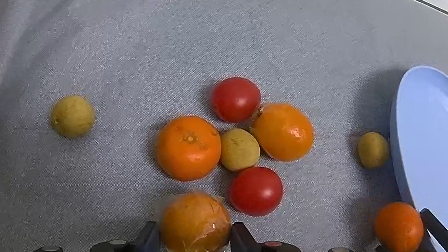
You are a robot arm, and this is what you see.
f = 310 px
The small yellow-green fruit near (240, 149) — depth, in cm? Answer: 18.7
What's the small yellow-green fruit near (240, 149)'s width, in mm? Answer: 24
